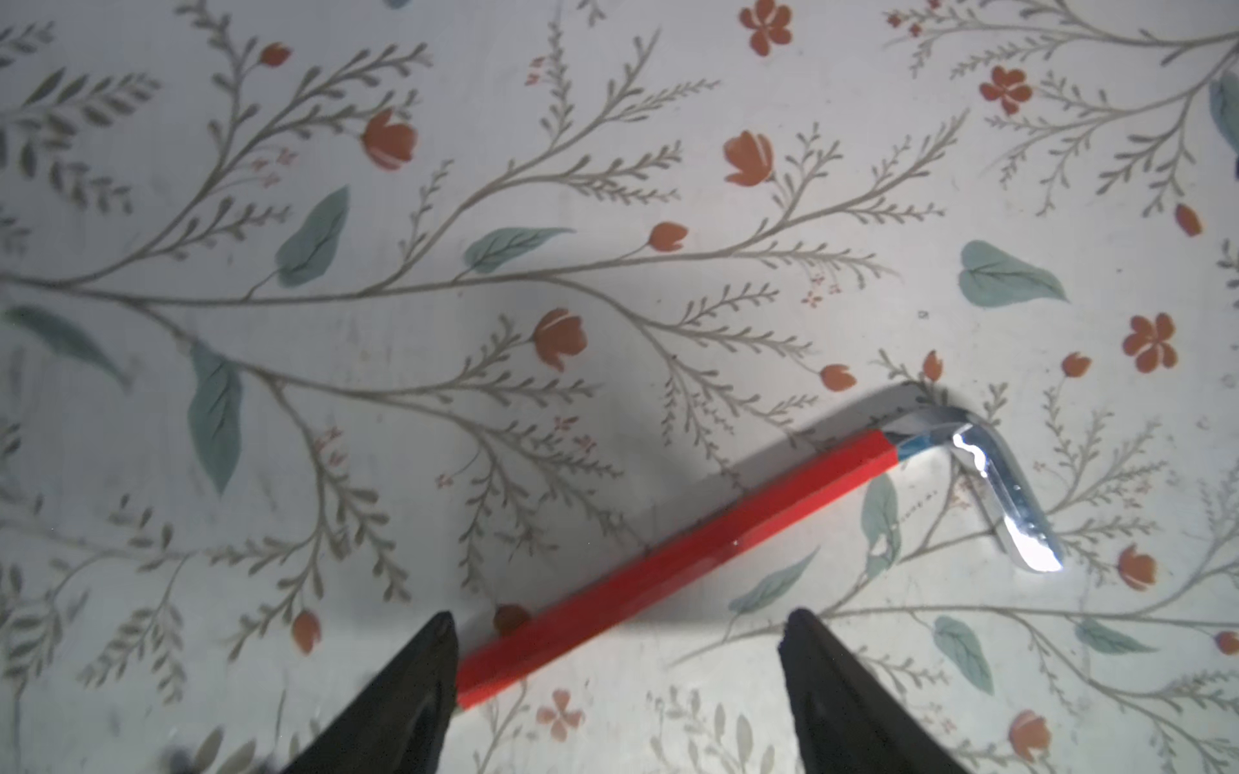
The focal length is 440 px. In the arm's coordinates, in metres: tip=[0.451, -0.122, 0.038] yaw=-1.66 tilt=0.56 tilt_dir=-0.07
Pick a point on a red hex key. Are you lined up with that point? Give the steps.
Red hex key: pixel (676, 556)
Spot straight below the gripper: (617, 604)
Offset right in the image ≈ 0.015 m
Offset up in the image ≈ 0.011 m
Image right, in the arm's axes = (cos(yaw), sin(yaw)) = (cos(-1.66), sin(-1.66)) = (-0.089, -0.996)
Image up, in the arm's axes = (-sin(yaw), cos(yaw)) = (0.996, -0.089)
Move = offset right × image right + offset up × image up = 0.015 × (-0.089, -0.996) + 0.011 × (0.996, -0.089) = (0.010, -0.016) m
Goal = tip + move = (0.451, -0.122) + (0.010, -0.016) = (0.461, -0.138) m
Distance to move = √(0.010² + (-0.016)²) = 0.019 m
Lined up (within 0.02 m)? 0.019 < 0.02, so yes
